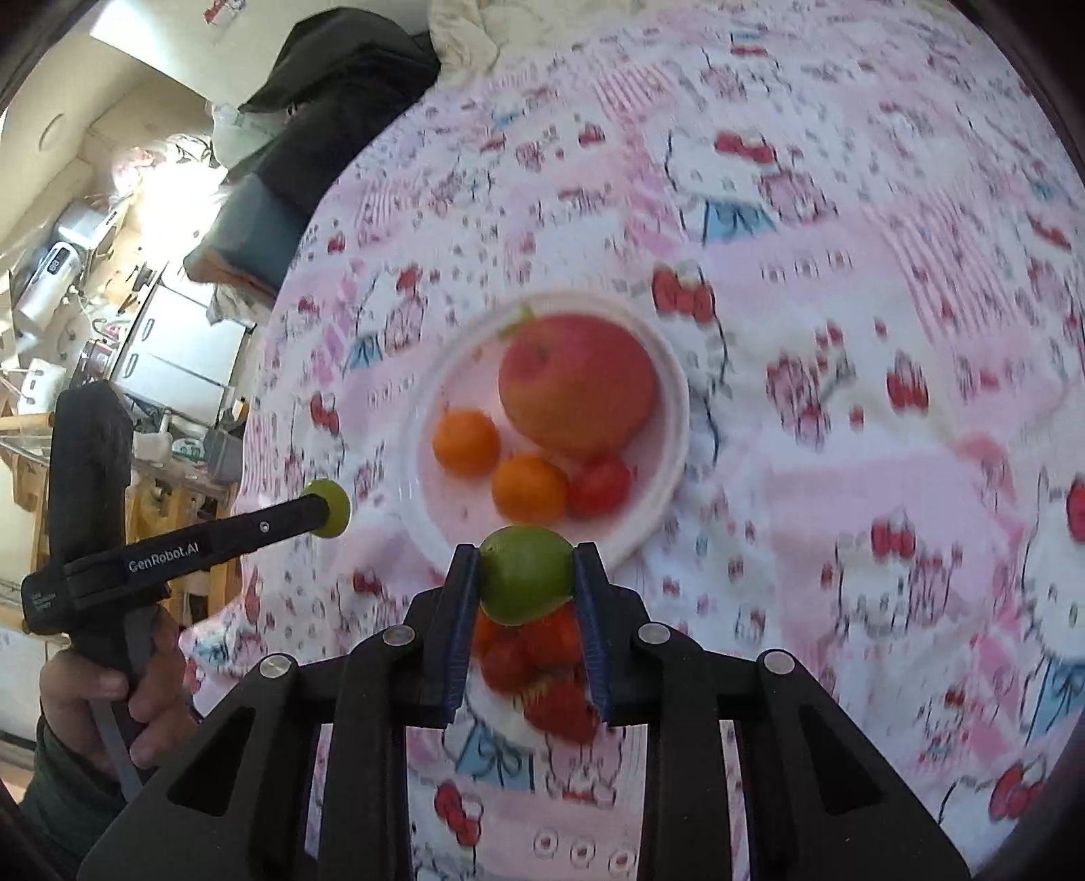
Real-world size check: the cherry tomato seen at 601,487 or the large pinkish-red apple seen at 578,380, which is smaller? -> the cherry tomato
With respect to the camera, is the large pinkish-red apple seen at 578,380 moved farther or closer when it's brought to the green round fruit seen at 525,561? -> closer
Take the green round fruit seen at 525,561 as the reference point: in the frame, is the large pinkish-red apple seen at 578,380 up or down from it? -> up
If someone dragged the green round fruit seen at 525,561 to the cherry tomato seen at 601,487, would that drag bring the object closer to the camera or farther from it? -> farther
